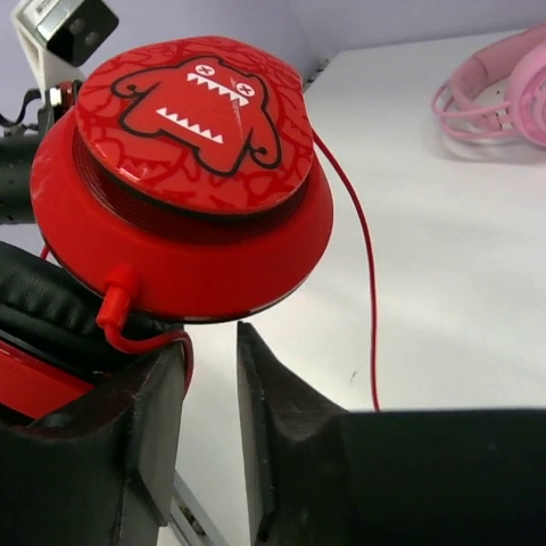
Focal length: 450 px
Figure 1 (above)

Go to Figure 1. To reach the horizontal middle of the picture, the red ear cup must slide right.
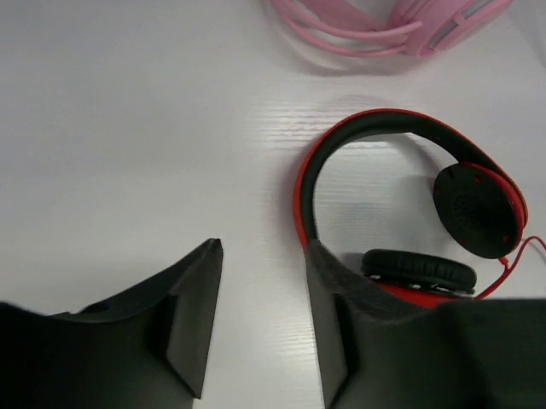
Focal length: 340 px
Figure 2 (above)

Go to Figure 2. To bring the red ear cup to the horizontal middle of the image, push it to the left.
